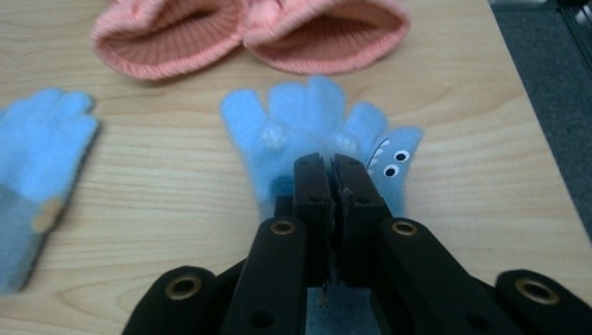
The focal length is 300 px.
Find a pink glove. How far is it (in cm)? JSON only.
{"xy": [313, 36], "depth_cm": 19.0}
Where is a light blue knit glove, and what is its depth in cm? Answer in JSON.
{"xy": [48, 129], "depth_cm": 18.9}
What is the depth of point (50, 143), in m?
0.18
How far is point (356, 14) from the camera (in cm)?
17.3
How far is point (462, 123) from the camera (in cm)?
17.0
